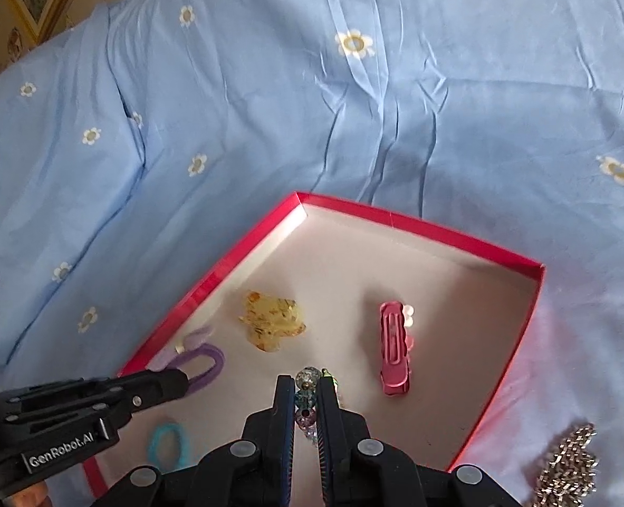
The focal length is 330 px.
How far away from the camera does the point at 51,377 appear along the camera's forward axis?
1.042 feet

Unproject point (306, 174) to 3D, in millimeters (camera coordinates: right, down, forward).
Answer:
(-6, -98, 394)

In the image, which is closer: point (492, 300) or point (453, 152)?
point (492, 300)

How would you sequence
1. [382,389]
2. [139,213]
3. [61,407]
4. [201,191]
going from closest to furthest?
1. [61,407]
2. [382,389]
3. [201,191]
4. [139,213]

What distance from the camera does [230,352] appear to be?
221mm

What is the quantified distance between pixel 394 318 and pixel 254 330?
0.305ft

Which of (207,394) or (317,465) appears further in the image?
(207,394)

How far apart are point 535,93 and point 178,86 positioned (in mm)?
583

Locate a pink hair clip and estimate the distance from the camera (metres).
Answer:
(393, 347), 0.173 metres

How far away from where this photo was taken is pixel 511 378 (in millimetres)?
144

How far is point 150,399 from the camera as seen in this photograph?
0.508ft

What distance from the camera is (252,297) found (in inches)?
8.54

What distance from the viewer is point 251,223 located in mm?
353

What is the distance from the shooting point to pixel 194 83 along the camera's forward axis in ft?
1.673

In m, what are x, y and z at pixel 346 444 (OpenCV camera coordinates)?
(0.010, 0.052, 0.078)

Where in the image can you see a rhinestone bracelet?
(566,471)

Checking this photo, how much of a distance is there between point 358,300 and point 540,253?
13.4 centimetres

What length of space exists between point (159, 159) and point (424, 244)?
61.3 centimetres

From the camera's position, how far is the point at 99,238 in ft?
1.821
